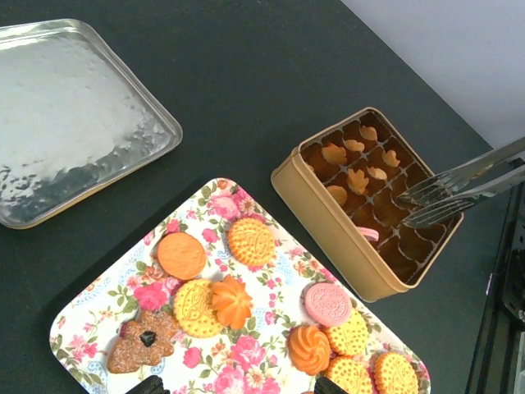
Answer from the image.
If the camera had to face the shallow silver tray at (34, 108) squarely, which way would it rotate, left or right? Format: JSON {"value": "left"}
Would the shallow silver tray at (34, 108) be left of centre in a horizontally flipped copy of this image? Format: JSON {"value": "no"}
